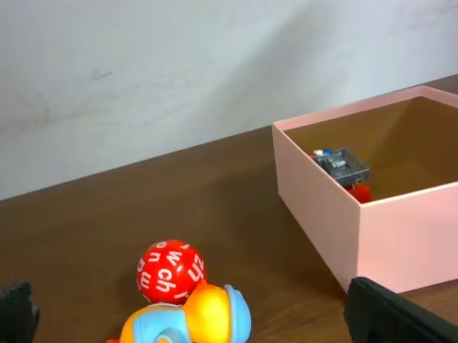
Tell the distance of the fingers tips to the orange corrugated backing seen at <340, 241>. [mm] orange corrugated backing not visible
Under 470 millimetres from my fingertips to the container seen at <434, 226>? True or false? true
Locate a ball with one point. <171, 271>
